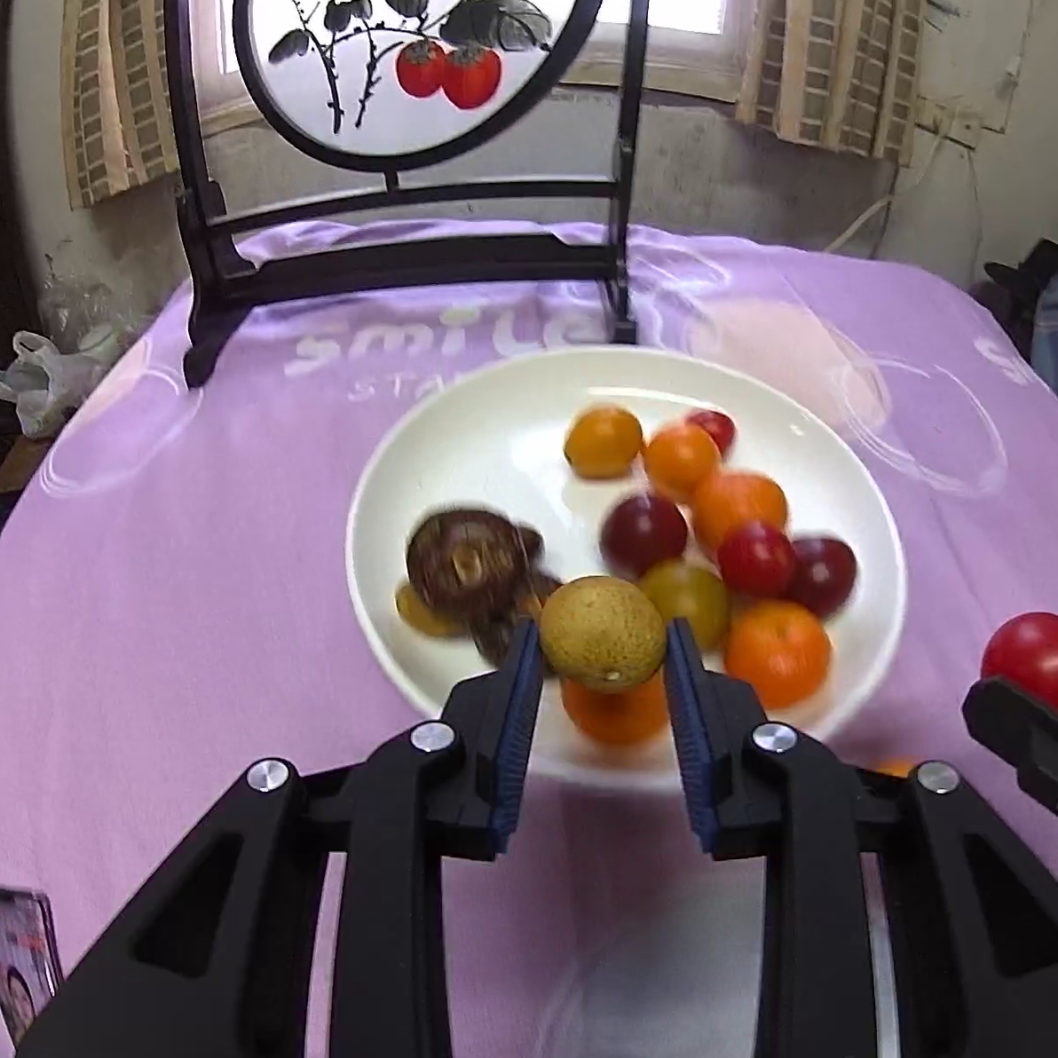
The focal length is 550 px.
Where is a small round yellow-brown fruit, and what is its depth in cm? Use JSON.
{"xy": [601, 631], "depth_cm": 11.0}
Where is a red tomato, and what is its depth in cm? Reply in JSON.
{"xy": [1035, 651], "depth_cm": 9.3}
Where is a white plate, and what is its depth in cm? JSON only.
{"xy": [487, 443], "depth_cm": 29.3}
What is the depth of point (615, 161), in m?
0.333
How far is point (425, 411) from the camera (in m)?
0.277
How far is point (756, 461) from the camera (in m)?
0.301
